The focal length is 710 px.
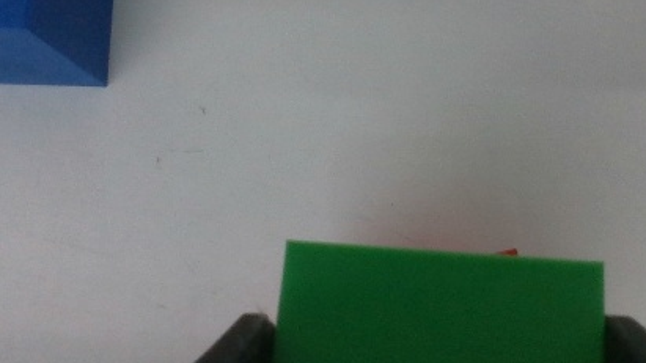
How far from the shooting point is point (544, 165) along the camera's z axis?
0.212 m

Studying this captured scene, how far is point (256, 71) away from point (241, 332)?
12.7 cm

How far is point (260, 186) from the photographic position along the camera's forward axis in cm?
21.8

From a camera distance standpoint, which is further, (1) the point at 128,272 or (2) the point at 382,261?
(1) the point at 128,272

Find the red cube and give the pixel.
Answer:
(510, 253)

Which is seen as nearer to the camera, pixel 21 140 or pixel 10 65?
pixel 10 65

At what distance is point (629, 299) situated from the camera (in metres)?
0.205

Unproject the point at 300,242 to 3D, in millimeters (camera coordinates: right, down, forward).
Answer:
(-4, 10, 118)

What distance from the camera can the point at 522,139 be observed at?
0.702ft

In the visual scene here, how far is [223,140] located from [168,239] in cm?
3.4

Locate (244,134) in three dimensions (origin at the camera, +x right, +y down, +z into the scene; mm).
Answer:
(-24, -14, 221)

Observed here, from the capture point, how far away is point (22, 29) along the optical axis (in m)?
0.174

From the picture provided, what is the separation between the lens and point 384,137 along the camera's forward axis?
217 mm

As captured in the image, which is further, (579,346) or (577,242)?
(577,242)

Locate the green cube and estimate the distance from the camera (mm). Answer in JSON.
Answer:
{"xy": [437, 352], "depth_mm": 109}

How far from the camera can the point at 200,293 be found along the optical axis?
0.710 feet

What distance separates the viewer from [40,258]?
22.3cm

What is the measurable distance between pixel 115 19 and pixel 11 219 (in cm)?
6.8

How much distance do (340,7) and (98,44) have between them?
7.3 centimetres
